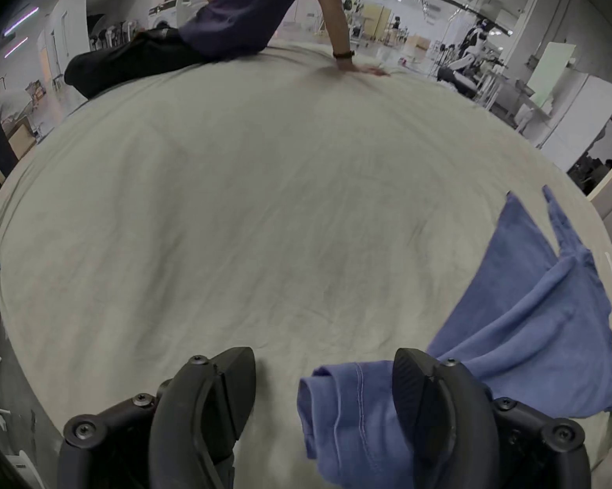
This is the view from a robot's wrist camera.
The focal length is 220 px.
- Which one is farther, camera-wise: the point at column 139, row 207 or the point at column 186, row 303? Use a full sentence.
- Seen from the camera, of the point at column 139, row 207 and the point at column 186, row 303 the further one is the point at column 139, row 207.
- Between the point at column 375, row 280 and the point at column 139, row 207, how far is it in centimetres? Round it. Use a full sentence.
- The distance from the point at column 139, row 207 to the point at column 375, row 280 is 19 centimetres.
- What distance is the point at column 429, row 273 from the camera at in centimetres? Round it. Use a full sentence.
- The distance from the camera to the point at column 429, row 273 comes out to 15 centimetres.
